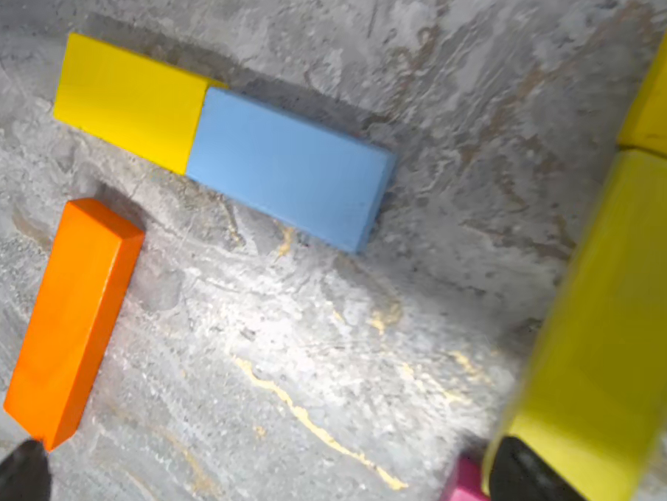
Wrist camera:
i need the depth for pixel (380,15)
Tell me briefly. The depth of pixel (380,15) is 0.145 metres.
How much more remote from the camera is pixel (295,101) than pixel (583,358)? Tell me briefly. The additional distance from the camera to pixel (295,101), beyond pixel (583,358), is 0.026 metres.
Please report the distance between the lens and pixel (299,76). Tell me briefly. Seen from the camera, pixel (299,76) lies at a depth of 0.155 metres.
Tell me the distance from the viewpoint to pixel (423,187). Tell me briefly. Looking through the camera, pixel (423,187) is about 0.150 metres away.
